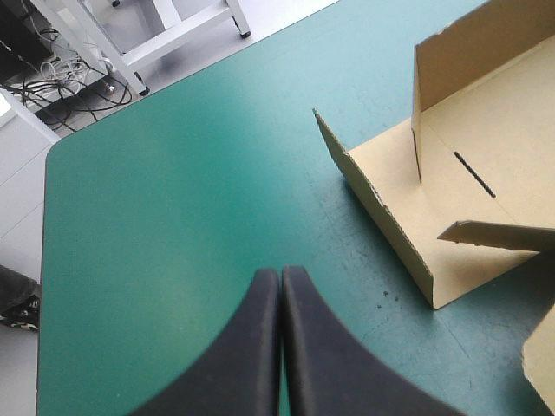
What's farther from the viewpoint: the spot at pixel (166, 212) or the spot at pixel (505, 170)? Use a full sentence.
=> Depth comparison of the spot at pixel (166, 212) and the spot at pixel (505, 170): the farther is the spot at pixel (166, 212).
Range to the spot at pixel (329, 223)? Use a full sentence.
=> The spot at pixel (329, 223) appears at a camera distance of 46.0 cm.
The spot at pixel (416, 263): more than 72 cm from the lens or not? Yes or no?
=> No
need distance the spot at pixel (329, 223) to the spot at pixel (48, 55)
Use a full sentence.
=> Going straight from the spot at pixel (329, 223) to the spot at pixel (48, 55) covers 225.5 cm.
